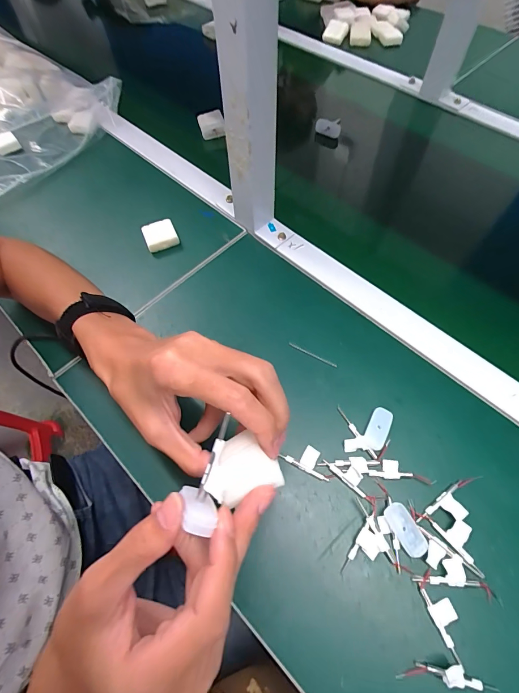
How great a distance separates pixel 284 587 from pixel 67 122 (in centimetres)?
78.0

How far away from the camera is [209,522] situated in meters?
0.181

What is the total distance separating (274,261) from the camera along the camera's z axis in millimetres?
458

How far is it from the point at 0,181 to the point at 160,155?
0.254m

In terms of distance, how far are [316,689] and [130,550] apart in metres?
0.210

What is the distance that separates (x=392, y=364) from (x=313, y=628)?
0.252 m

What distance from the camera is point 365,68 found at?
0.786 meters

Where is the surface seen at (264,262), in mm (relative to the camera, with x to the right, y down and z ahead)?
(6, -111, 460)

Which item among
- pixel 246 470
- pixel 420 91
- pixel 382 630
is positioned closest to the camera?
pixel 246 470

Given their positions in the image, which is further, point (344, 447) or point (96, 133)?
point (96, 133)

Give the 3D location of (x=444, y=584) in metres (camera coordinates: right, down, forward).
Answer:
(0.152, 0.196, 0.288)

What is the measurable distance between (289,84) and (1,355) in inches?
48.62

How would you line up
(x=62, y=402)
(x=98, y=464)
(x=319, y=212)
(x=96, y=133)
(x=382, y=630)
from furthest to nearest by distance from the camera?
(x=319, y=212) → (x=62, y=402) → (x=96, y=133) → (x=98, y=464) → (x=382, y=630)

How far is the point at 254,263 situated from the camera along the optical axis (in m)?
0.462

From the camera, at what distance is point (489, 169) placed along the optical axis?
0.682 meters

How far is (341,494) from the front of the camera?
1.058ft

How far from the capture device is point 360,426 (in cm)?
34.5

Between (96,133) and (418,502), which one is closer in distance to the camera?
(418,502)

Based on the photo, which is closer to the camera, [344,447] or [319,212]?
[344,447]

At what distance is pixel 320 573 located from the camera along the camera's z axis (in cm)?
30.0

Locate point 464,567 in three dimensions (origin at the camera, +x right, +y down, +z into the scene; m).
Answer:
(0.171, 0.184, 0.292)

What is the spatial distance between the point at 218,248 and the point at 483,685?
491 millimetres

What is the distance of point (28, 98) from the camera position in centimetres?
64.3
